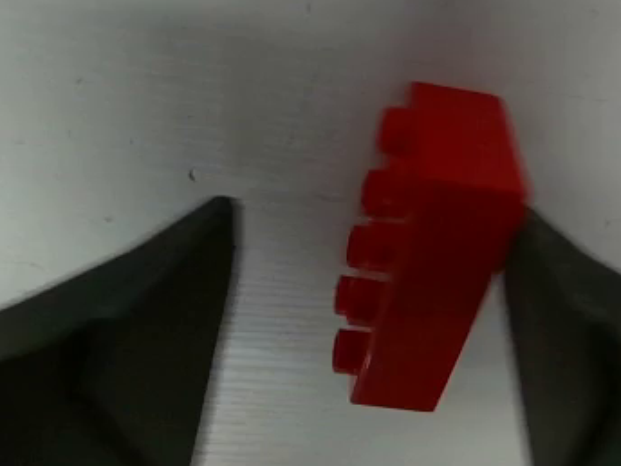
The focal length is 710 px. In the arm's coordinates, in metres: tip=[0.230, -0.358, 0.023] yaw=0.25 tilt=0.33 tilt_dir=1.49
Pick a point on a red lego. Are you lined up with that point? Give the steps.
Red lego: pixel (443, 206)
Going straight down, the gripper lands at: (365, 216)
Offset right in the image ≈ 0.012 m
Offset up in the image ≈ 0.020 m
Image right, in the arm's axes = (cos(yaw), sin(yaw)) = (cos(0.25), sin(0.25)) = (0.969, 0.247)
Image up, in the arm's axes = (-sin(yaw), cos(yaw)) = (-0.247, 0.969)
Move = offset right × image right + offset up × image up = 0.012 × (0.969, 0.247) + 0.020 × (-0.247, 0.969) = (0.007, 0.022) m
Goal = tip + move = (0.230, -0.358) + (0.007, 0.022) = (0.237, -0.336) m
Distance to move = √(0.007² + 0.022²) = 0.023 m
Lined up (within 0.02 m)? 0.023 ≥ 0.02, so no
